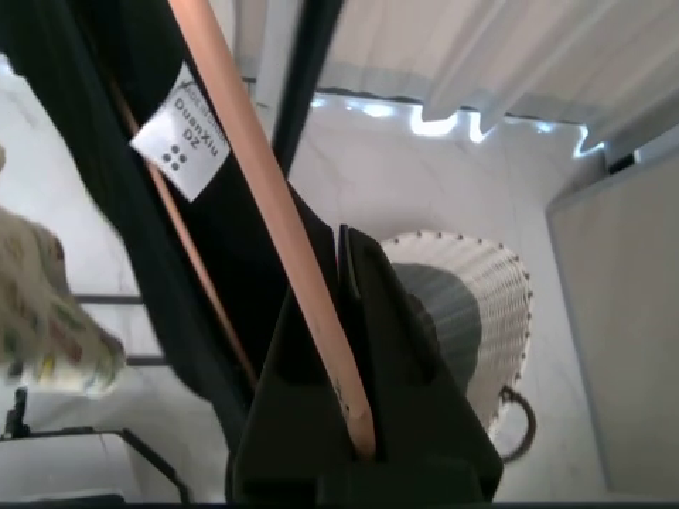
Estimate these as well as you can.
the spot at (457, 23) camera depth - 45 in.
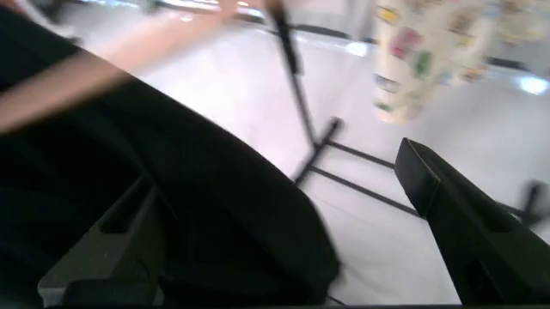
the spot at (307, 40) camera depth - 65 in.
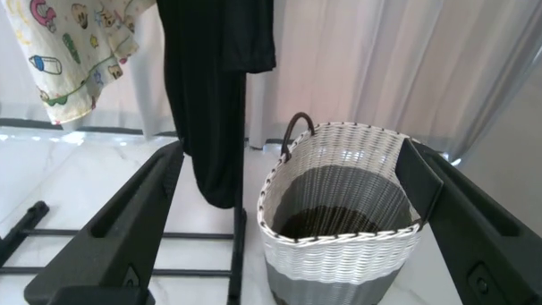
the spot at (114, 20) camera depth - 24 in.
